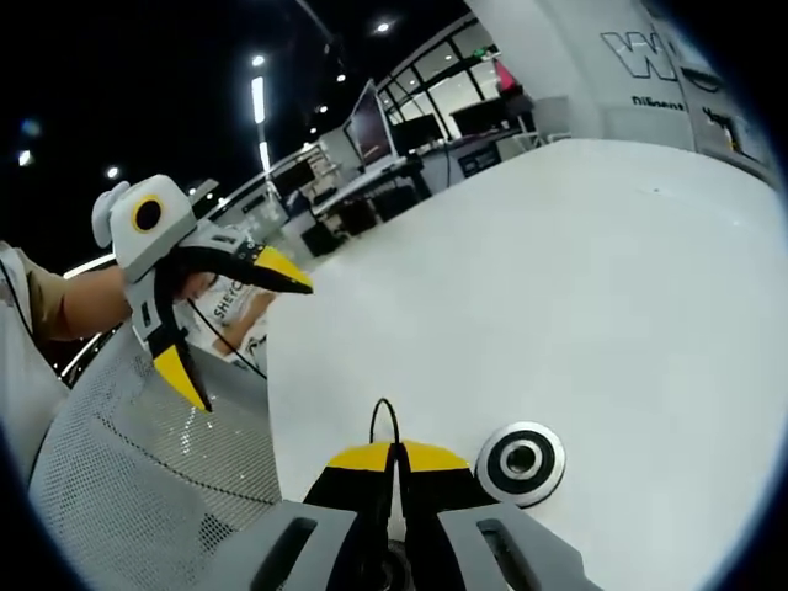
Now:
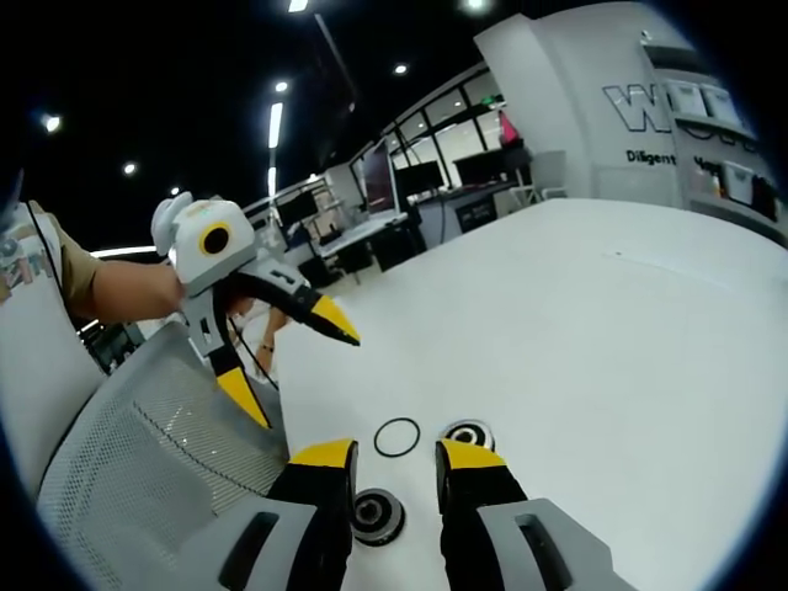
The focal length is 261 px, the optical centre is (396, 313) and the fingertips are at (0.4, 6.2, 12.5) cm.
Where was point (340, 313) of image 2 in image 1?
[287, 261]
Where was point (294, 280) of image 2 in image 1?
[236, 238]
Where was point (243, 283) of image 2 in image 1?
[187, 258]
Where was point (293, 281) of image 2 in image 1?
[234, 240]
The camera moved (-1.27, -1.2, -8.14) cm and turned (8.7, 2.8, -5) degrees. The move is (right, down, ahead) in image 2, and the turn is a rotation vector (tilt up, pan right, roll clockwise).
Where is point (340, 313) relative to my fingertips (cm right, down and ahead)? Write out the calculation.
Same point in image 1: (287, 261)
Lens distortion: small
With the camera's turn undone = (287, 261) rotated by (-8.7, -2.8, 5) degrees = (277, 291)
Parallax in x = 277 - 340 = -63 px
Pixels from centre = 277 - 396 = -119 px
Depth = (focal length · move right - pixels from centre · move ahead) / parallax = (261 · (-1.27) - (-119) · (-8.14)) / (-63) = (-331.47 - 968.66) / (-63) = -1300.13 / (-63) = 20.6 cm
Right of the camera = (x - centre x) · depth / focal length = (340 - 396) · 20.6 / 261 = -4.4 cm
Down from the camera = (y - centre y) · depth / focal length = (313 - 313) · 20.6 / 261 = 0.0 cm
From the fingertips = (right, down, depth) - fingertips = (-4.4, 0.0, 20.6) - (0.4, 6.2, 12.5) = (-4.8, -6.2, 8.1) cm
Between the fingers? no
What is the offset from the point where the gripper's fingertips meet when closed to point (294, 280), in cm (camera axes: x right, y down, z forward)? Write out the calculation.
Same point in image 1: (236, 238)
Lens distortion: too large to triangulate
Depth ≈ 21.2 cm
Right of the camera ≈ -8.8 cm
Down from the camera ≈ -2.9 cm
From the fingertips = (right, down, depth) - fingertips = (-8.8, -2.9, 21.2) - (0.4, 6.2, 12.5) = (-9.2, -9.1, 8.7) cm
Between the fingers? no
